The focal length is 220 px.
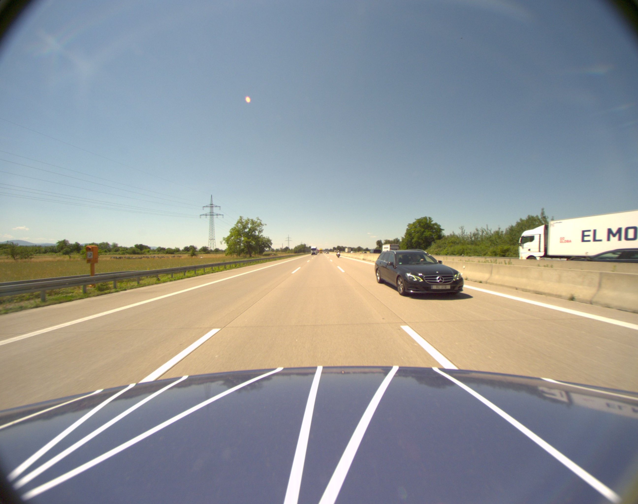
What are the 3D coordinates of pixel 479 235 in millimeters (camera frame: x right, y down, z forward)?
(41184, -4889, 57921)

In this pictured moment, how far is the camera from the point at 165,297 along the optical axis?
29.2ft

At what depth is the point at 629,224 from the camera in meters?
13.9

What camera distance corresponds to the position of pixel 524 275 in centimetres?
769

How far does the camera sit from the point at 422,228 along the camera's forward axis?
72.7 metres

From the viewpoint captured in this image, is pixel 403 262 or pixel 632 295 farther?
pixel 403 262

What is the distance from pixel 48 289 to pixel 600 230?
29.9 metres

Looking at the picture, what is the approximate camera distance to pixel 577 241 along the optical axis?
1688 centimetres

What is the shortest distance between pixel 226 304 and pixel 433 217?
258ft

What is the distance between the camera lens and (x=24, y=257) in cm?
4782

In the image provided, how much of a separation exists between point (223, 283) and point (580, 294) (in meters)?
14.0

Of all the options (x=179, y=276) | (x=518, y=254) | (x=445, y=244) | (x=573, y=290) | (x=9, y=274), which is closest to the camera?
(x=573, y=290)

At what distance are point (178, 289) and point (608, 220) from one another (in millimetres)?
26744

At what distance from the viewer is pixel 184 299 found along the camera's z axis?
27.4 ft

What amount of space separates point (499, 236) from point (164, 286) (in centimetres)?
5402

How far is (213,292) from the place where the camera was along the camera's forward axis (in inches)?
382

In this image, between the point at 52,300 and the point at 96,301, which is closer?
the point at 96,301

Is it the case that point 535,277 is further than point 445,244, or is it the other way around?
point 445,244

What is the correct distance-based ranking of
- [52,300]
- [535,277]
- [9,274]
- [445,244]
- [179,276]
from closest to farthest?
[535,277], [52,300], [179,276], [9,274], [445,244]

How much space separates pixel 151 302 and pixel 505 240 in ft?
177

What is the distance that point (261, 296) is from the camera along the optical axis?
28.4 feet

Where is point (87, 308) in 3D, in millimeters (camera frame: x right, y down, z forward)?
(-7775, 1796, 7492)

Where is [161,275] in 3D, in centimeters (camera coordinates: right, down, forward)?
(-945, 126, 1333)
